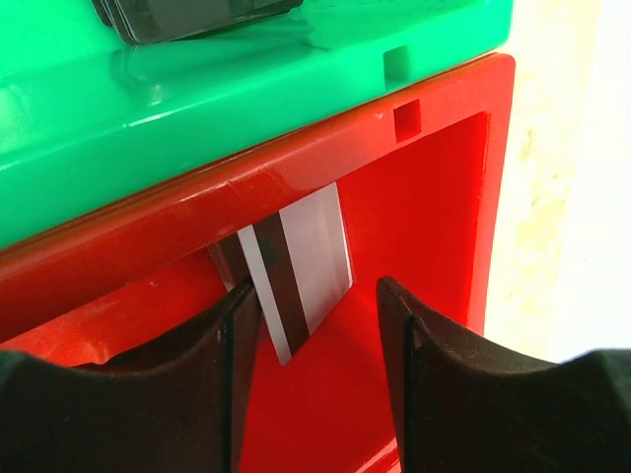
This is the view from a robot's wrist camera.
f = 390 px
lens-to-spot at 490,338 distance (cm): 34.7
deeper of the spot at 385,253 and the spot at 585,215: spot at 585,215
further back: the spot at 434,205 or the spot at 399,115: spot at 434,205
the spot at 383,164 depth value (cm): 12.7
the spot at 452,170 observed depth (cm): 10.4
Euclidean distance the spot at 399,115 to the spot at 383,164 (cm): 5.5
